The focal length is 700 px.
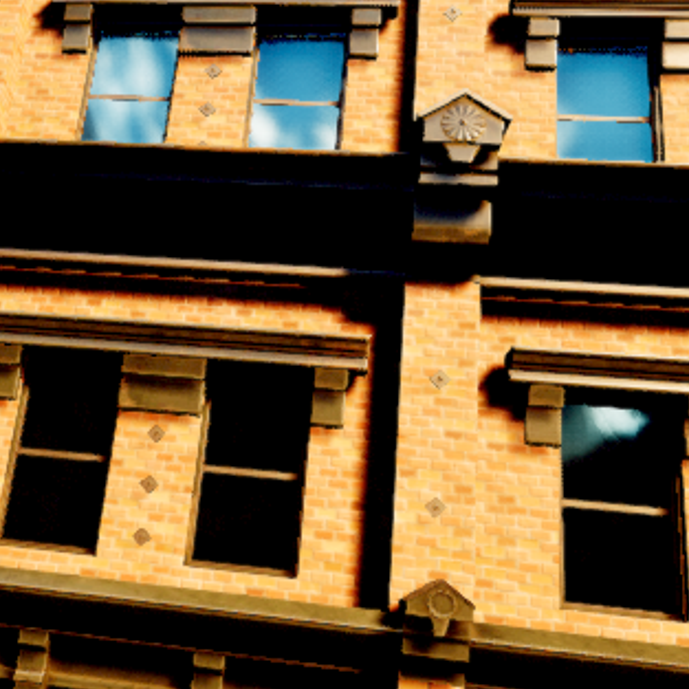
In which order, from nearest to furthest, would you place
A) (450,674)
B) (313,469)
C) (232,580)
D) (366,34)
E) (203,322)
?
(450,674) < (232,580) < (313,469) < (203,322) < (366,34)

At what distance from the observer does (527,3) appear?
27.1 ft

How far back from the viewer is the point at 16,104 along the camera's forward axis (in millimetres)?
7494

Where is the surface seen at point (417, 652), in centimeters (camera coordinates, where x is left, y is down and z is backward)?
(-53, 238, -536)

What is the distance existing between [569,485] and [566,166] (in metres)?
2.81

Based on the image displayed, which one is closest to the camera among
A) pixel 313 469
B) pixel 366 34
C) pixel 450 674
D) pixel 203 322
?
pixel 450 674

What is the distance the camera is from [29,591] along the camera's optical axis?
5.26m

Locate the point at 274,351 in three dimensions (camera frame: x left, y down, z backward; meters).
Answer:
(0.69, 0.08, -6.57)

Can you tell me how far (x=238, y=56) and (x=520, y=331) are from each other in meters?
4.13

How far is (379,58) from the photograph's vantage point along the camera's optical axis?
8003 millimetres

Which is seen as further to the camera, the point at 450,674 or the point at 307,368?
the point at 307,368

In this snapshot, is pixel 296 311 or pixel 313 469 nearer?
pixel 313 469

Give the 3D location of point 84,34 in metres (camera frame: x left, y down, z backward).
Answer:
(2.91, -3.39, -7.82)

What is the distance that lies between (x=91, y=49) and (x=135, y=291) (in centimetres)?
304

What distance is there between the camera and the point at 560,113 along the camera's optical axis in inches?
321

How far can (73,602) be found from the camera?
17.3 ft

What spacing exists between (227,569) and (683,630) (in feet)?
12.3

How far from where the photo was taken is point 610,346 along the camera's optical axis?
7041 mm

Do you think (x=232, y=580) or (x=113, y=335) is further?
(x=113, y=335)

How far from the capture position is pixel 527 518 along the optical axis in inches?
250

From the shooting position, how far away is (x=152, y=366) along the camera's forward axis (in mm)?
6436

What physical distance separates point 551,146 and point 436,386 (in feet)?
9.63

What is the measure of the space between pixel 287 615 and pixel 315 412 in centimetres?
187
